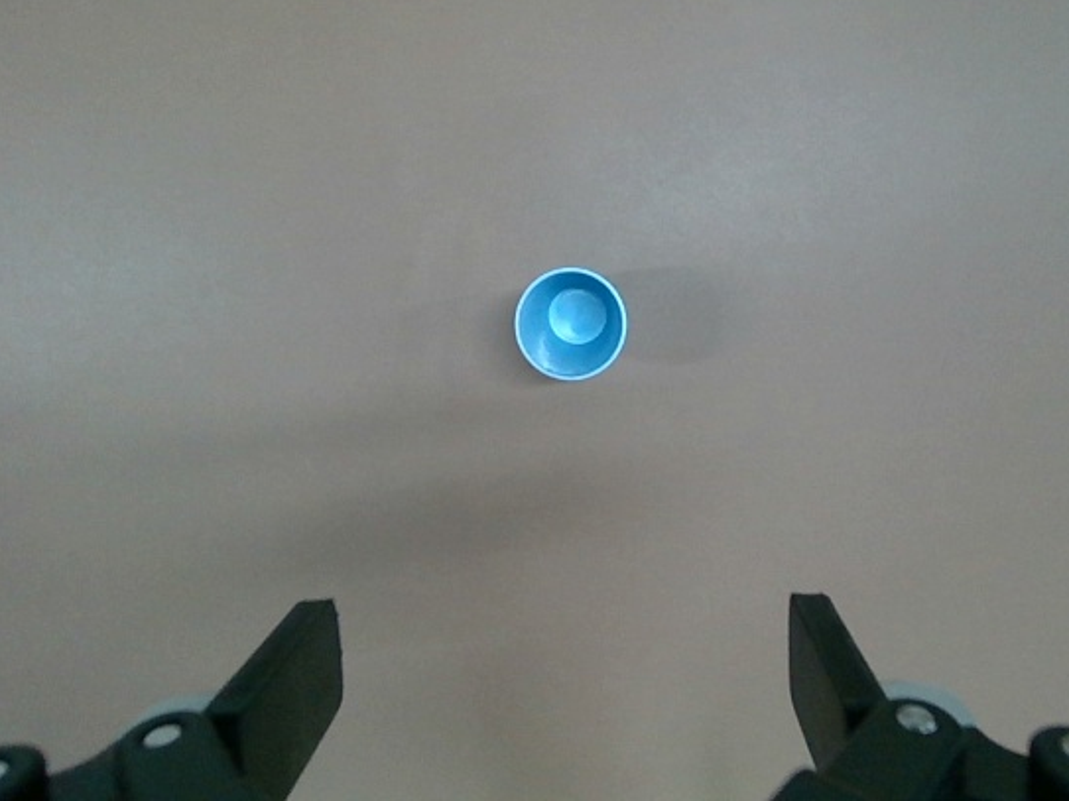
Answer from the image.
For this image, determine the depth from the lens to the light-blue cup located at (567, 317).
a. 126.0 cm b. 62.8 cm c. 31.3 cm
b
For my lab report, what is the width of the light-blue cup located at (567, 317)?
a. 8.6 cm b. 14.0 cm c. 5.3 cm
a
